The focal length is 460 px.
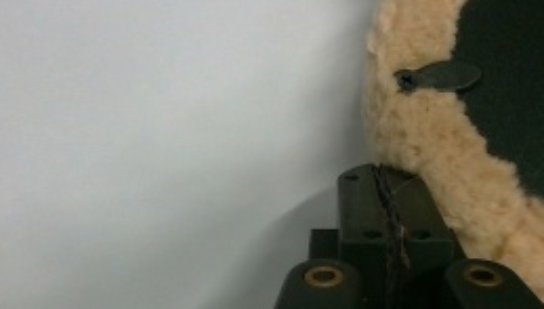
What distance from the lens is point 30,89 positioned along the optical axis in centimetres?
14.3

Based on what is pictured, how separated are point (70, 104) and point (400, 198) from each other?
0.099 metres

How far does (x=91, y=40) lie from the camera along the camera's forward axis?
0.494 feet

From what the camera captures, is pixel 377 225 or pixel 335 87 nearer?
pixel 377 225

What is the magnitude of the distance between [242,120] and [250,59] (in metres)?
0.022

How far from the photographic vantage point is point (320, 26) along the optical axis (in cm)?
14.7

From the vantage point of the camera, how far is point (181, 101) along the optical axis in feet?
0.449

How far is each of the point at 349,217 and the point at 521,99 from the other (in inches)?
2.64

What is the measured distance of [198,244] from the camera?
0.115 metres

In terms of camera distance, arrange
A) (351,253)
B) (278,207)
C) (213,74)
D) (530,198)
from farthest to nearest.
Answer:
(213,74) > (278,207) > (530,198) > (351,253)

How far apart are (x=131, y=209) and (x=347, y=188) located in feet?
0.193

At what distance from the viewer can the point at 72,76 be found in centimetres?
14.5

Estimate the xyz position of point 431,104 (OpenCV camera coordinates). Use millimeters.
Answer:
(40, -13, 112)

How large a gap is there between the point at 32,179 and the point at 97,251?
0.029m

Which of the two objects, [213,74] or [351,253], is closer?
[351,253]

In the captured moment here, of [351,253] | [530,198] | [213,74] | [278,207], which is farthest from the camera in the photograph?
[213,74]

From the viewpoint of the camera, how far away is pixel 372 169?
4.10 inches

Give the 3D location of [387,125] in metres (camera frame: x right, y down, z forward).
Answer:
(0.028, -0.007, 0.107)

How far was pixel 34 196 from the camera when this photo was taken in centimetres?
12.6

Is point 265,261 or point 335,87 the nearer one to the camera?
point 265,261

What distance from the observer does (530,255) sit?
0.090 m

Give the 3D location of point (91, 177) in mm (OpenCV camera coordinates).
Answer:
(-47, 6, 127)

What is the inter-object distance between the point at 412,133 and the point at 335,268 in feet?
0.152
